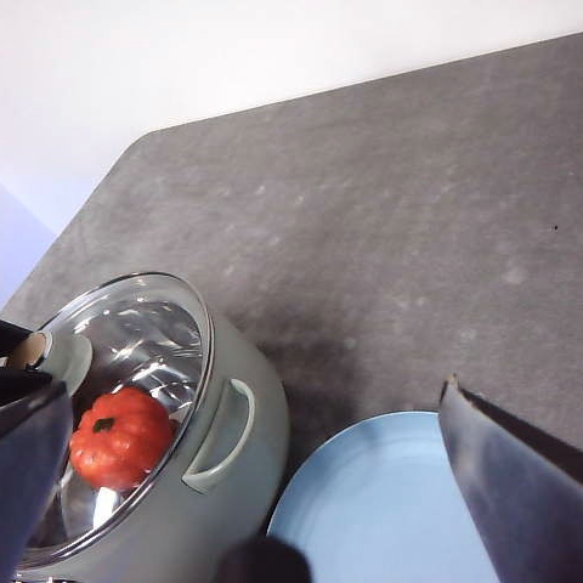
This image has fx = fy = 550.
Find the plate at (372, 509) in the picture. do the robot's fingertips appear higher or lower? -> higher
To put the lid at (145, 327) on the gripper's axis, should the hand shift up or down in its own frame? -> down
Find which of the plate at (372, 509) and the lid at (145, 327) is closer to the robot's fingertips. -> plate
